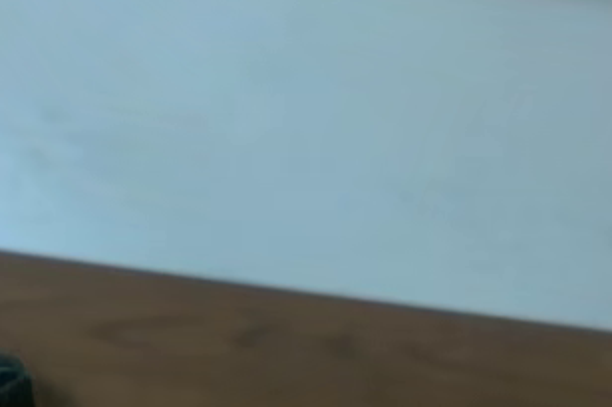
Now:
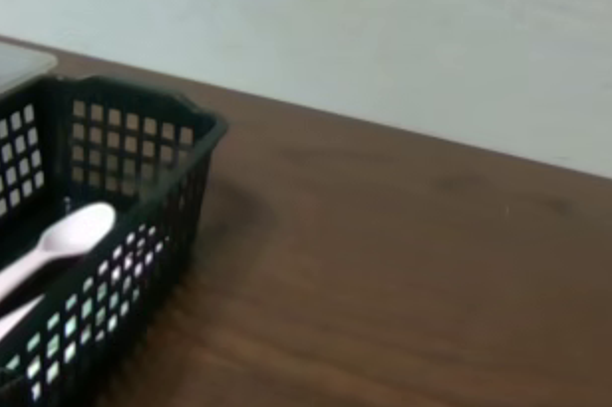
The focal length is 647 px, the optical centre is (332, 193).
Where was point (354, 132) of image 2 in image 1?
[162, 288]
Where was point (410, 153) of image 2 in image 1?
[213, 305]
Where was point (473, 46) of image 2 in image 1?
[259, 209]
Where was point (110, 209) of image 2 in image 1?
out of view
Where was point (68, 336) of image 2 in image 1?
out of view
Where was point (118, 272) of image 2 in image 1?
out of view
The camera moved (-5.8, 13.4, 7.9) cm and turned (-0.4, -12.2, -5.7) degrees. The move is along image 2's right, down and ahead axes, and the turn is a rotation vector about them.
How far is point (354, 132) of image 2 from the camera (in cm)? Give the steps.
In image 1: (162, 288)
Lens distortion: small
Corrected for the turn = (162, 288) rotated by (0.4, 12.2, 5.7) degrees = (295, 270)
Shift in y = 270 - 132 = 138 px
Pixels from centre = 270 - 193 = 77 px
Depth = (focal length * move down - pixels from centre * move ahead) / shift = (647 * 13.4 - 77 * 7.9) / 138 = (8669.8 - 608.3) / 138 = 8061.5 / 138 = 58.4 cm
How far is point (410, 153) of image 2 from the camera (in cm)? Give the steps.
In image 1: (213, 305)
Lens distortion: small
Corrected for the turn = (213, 305) rotated by (0.4, 12.2, 5.7) degrees = (342, 293)
Shift in y = 293 - 153 = 140 px
Pixels from centre = 293 - 193 = 100 px
Depth = (focal length * move down - pixels from centre * move ahead) / shift = (647 * 13.4 - 100 * 7.9) / 140 = (8669.8 - 790) / 140 = 7879.8 / 140 = 56.3 cm
